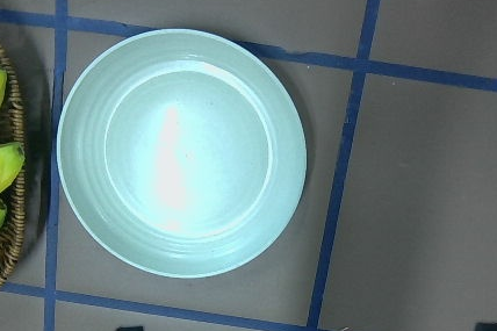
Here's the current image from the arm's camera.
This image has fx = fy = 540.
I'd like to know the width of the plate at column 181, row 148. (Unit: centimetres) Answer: 19.6 cm.
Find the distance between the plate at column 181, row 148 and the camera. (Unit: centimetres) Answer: 44.4 cm.
